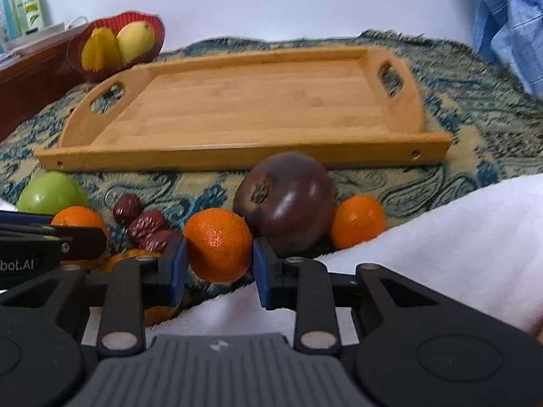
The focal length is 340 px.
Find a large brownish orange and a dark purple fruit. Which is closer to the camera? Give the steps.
Large brownish orange: pixel (218, 235), depth ~ 13.8 cm
Dark purple fruit: pixel (286, 198), depth ~ 18.2 cm
Comparison: 13.8 < 18.2
Closer: large brownish orange
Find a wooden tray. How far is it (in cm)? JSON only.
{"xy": [215, 112], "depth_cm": 35.4}
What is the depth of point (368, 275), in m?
0.082
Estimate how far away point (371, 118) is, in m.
0.290
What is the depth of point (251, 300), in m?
0.165
